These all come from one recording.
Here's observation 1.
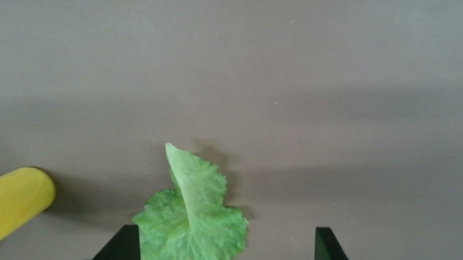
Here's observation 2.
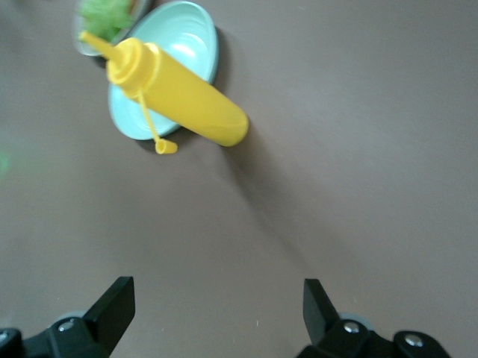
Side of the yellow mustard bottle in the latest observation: left.
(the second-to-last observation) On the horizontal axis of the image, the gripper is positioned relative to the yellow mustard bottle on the right.
